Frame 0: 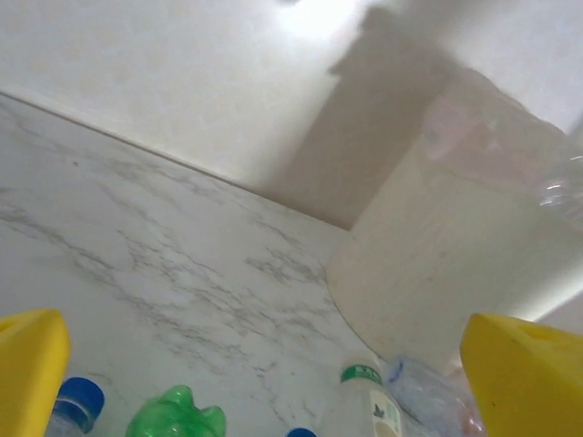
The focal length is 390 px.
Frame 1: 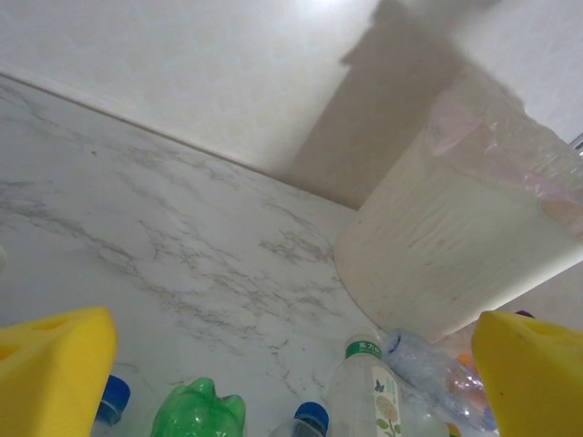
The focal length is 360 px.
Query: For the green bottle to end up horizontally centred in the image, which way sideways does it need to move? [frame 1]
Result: Right.
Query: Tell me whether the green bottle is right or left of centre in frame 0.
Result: Left.
